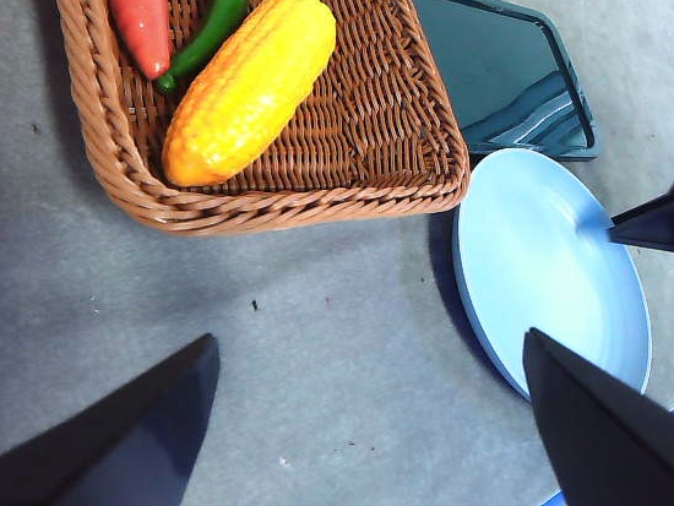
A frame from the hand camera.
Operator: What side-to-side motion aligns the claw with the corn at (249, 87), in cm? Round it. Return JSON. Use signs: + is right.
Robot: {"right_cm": -6}
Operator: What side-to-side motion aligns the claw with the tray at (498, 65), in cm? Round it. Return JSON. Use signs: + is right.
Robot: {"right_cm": 11}
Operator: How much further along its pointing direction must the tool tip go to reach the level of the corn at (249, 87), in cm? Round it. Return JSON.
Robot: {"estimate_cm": 15}
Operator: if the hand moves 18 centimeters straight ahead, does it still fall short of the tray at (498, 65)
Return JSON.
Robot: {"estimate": true}
